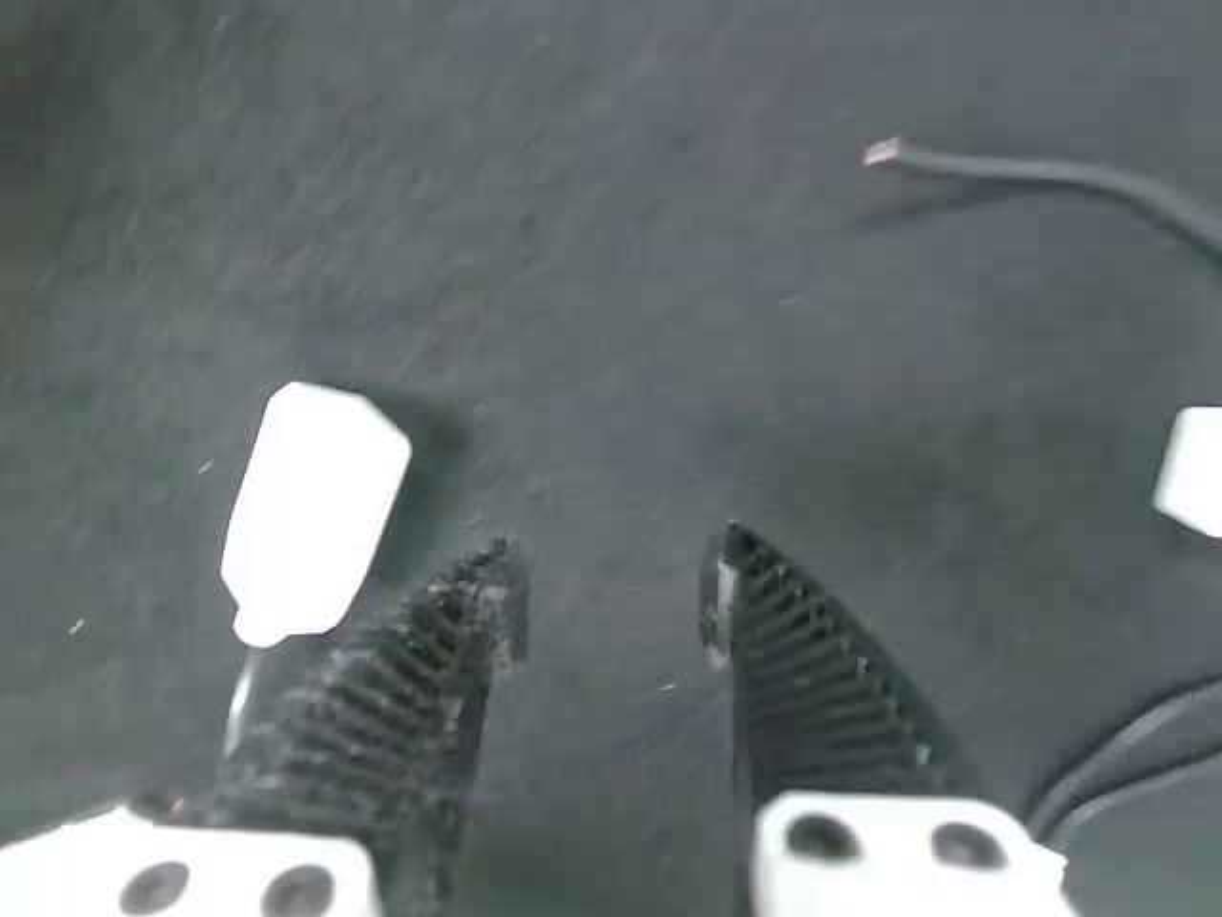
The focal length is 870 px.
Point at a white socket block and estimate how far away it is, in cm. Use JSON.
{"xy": [316, 505], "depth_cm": 20.3}
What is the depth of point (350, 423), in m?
0.20
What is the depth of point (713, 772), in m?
0.24
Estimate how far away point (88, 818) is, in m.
0.23
